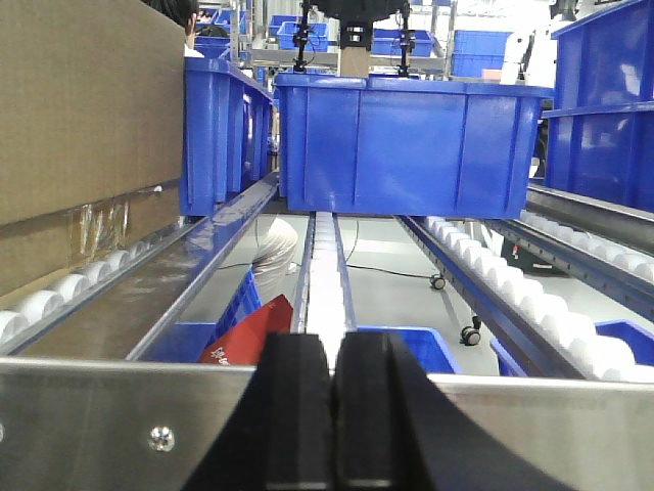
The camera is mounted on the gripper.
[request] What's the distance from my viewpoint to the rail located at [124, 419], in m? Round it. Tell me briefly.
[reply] That's 0.18 metres.
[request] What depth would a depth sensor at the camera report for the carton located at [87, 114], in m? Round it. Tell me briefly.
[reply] 0.34 metres, roughly.
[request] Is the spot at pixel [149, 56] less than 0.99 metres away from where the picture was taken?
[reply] Yes.
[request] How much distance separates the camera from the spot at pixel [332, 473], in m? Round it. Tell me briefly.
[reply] It's roughly 0.07 metres from the lens.
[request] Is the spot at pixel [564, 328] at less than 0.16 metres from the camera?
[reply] No.
